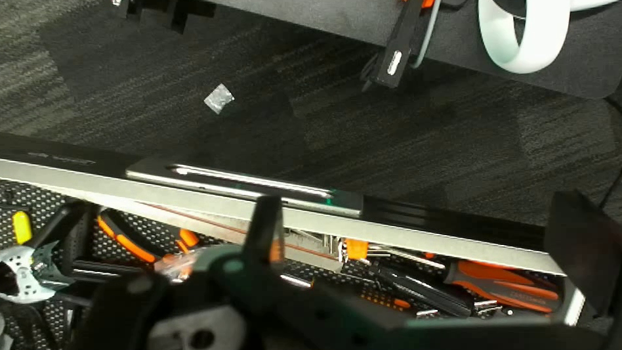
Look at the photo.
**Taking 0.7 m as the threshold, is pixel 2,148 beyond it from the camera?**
no

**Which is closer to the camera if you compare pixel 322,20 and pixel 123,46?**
pixel 322,20

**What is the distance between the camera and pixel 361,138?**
around 1.240 m

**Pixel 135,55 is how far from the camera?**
around 1.257 m

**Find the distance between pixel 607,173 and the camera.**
around 1.180 m

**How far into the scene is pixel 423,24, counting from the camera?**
around 0.405 m

